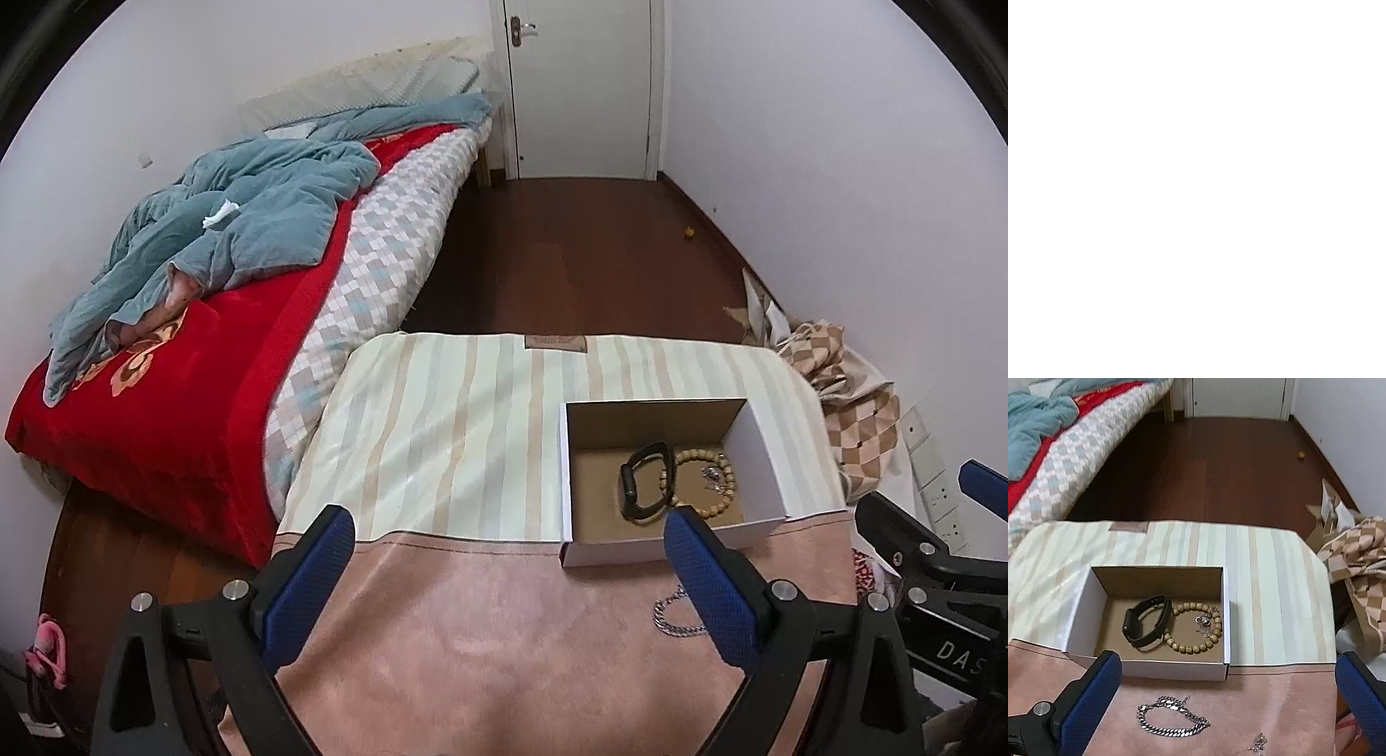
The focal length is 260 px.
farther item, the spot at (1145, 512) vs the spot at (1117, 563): The spot at (1145, 512)
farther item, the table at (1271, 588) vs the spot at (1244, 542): The spot at (1244, 542)
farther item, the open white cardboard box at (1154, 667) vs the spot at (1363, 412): The spot at (1363, 412)
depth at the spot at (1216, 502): 48 in
